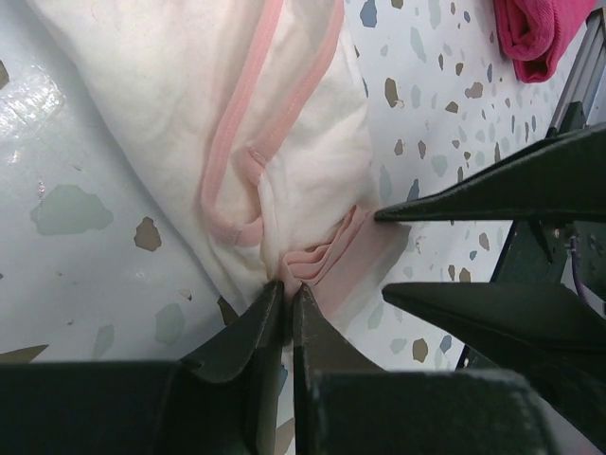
Along the viewing direction, how far away is the underwear at column 190, row 114? 122 mm
Looking at this photo, what's the depth of point column 12, row 216? 98 mm
Need to know the nearer one: point column 371, row 41 or point column 329, row 212. Point column 329, row 212
What's the depth to point column 243, row 90? 130 mm
